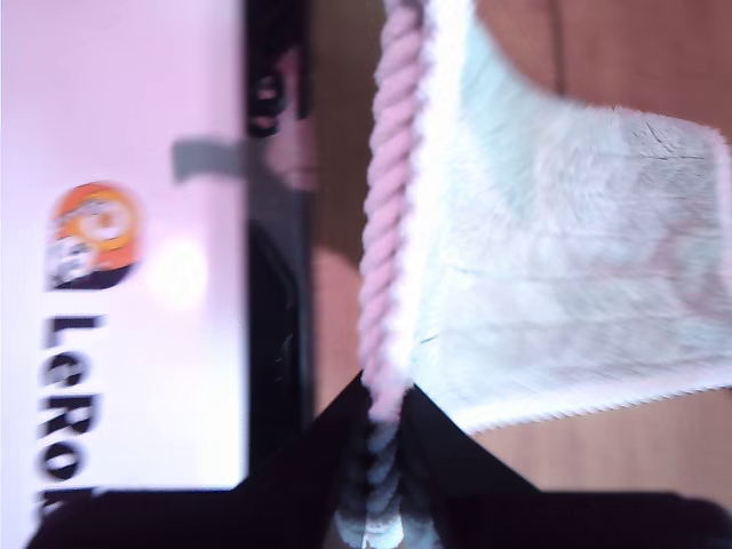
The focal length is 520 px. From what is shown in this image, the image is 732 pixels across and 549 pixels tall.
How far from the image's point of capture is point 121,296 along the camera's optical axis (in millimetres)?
223

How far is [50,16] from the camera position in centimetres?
23.8

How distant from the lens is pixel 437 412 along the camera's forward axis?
0.10 metres

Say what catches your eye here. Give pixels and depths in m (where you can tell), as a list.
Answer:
- fluffy cloth [572,263]: 0.263 m
- hem [389,229]

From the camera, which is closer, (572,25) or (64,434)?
(64,434)

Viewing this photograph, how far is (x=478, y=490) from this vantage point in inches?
3.03

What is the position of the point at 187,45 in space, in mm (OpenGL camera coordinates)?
(-89, 111, -248)

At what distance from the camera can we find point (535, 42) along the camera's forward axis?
28.3 centimetres

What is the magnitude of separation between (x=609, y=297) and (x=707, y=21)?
18.6cm

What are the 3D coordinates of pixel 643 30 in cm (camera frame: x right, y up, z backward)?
(15.5, 14.2, -29.8)

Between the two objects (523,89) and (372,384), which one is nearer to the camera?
(372,384)

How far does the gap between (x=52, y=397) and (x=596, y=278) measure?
25.5cm

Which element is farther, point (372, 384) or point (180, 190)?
point (180, 190)

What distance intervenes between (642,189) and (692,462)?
14.1 centimetres

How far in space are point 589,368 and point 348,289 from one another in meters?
0.13

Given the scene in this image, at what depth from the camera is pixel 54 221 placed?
0.731ft

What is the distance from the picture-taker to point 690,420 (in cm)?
26.0

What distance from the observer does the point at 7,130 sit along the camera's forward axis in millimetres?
226
